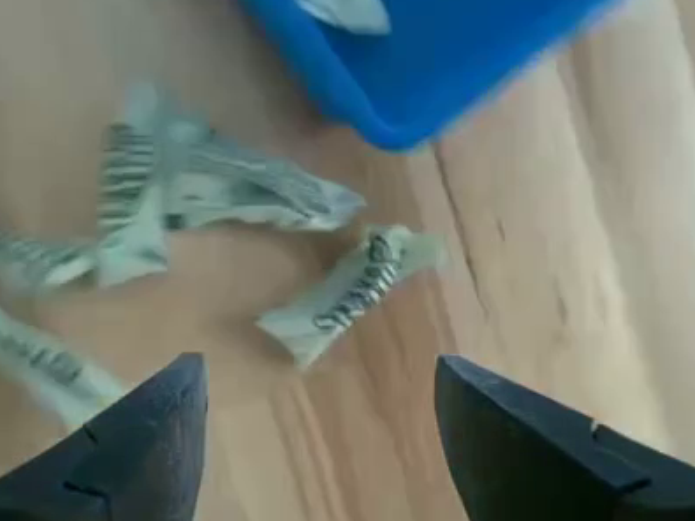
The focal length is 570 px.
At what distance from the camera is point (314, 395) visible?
16.8 cm

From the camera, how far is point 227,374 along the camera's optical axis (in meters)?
0.162

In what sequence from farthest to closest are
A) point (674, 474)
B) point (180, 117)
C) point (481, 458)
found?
point (180, 117) → point (481, 458) → point (674, 474)

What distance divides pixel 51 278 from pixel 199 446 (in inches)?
3.33

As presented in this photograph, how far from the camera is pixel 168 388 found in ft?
0.282

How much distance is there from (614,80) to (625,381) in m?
0.094

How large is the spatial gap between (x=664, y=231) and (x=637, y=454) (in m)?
0.142

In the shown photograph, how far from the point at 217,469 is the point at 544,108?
0.146 meters

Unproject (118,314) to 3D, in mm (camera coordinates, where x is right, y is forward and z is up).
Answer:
(-65, 154, -15)

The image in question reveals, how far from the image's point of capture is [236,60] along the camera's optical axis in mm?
162

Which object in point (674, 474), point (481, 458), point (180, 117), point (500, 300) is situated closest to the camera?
point (674, 474)

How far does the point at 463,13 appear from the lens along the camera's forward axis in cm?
17.4

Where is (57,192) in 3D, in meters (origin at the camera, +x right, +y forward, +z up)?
(-0.081, 0.150, 0.019)

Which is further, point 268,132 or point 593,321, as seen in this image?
point 593,321

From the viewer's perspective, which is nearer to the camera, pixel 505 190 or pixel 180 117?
pixel 180 117

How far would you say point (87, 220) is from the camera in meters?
0.152

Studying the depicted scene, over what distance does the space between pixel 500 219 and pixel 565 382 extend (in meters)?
0.055

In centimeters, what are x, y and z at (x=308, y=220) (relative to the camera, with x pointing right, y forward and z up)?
(-1.2, 16.7, 1.1)

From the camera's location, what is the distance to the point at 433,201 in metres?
0.176

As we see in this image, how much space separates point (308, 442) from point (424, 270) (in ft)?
0.203

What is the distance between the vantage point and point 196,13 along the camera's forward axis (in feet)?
0.521

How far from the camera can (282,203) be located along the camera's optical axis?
0.541 ft

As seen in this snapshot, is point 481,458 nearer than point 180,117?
Yes
